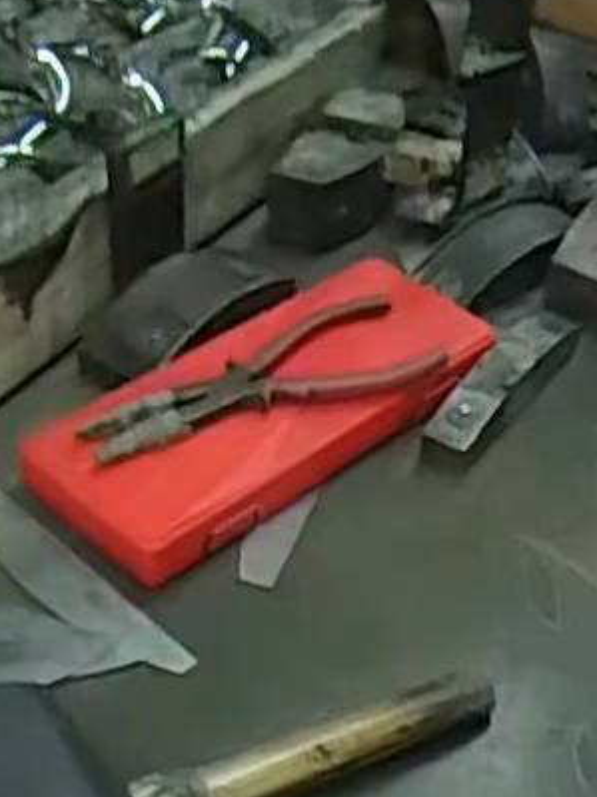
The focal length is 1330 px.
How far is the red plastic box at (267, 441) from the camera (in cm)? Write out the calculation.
Edge pixels: (68, 525), (456, 303)
Real span ≈ 22.8 cm
Span in the image = √((456 − 68)² + (525 − 303)²) = 447 px
Distance from the camera = focal length × real span / span in the image = 1330 × 22.8 / 447 = 67.8 cm
